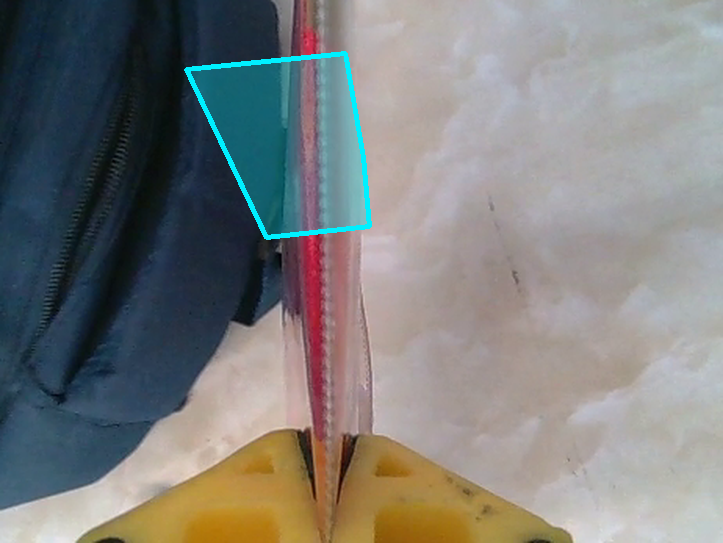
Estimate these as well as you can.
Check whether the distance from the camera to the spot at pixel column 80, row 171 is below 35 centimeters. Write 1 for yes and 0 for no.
1
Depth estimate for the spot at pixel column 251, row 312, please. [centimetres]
21.7 centimeters
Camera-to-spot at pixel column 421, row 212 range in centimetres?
20.9 centimeters
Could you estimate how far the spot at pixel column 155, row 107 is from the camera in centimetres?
18.0 centimeters
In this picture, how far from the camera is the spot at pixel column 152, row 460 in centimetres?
23.5 centimeters
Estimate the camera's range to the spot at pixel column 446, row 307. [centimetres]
20.3 centimeters
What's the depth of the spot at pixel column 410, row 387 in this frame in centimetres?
20.4 centimeters
